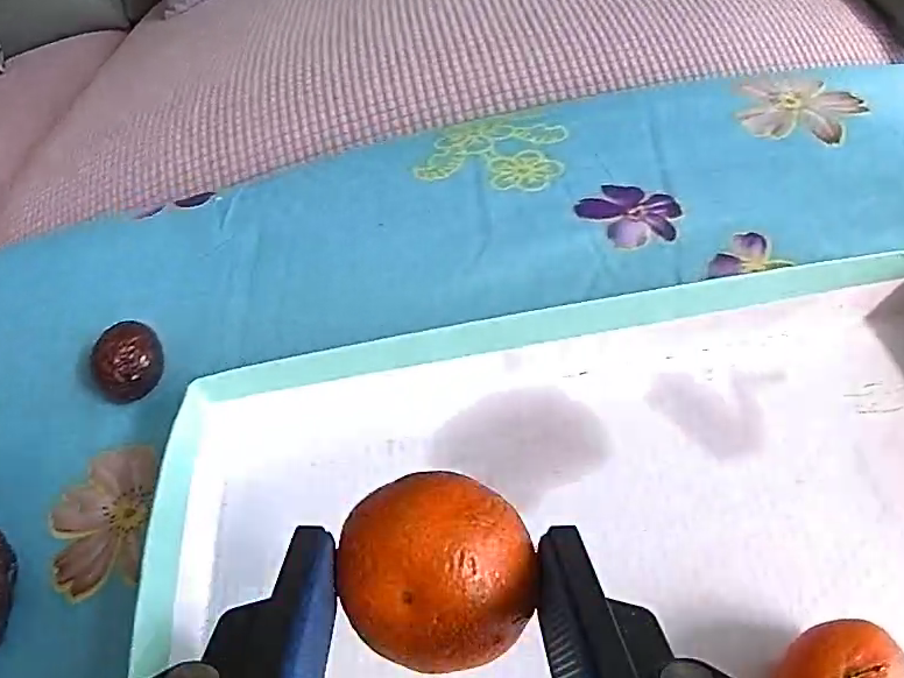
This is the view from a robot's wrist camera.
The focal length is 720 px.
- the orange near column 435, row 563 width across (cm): 3.2
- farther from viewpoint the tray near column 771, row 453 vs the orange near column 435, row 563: tray
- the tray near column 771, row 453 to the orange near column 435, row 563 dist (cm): 15.6
